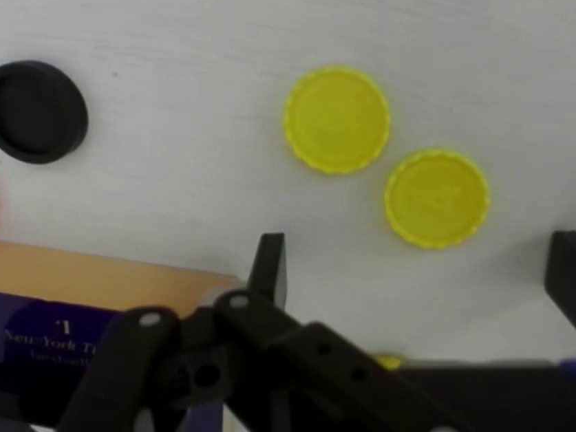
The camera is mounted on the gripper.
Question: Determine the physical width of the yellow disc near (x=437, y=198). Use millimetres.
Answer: 31

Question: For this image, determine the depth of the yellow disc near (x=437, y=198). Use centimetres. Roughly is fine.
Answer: 15

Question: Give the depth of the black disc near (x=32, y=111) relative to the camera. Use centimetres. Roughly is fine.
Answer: 16

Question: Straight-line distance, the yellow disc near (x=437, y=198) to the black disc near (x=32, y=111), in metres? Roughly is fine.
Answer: 0.13

